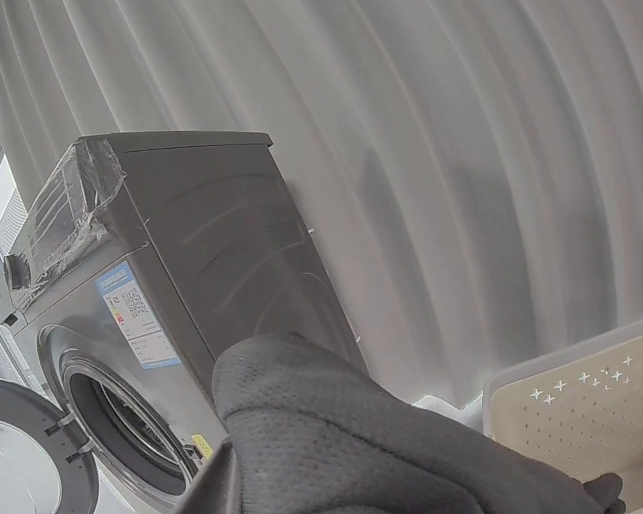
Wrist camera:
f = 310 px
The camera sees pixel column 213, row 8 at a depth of 63.6 centimetres.
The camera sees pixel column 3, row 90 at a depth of 89.0 centimetres.
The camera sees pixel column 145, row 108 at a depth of 78.7 centimetres.
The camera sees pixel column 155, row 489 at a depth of 44.6 centimetres.
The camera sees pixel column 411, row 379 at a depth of 87.3 centimetres.
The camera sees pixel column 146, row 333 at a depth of 26.4 centimetres.
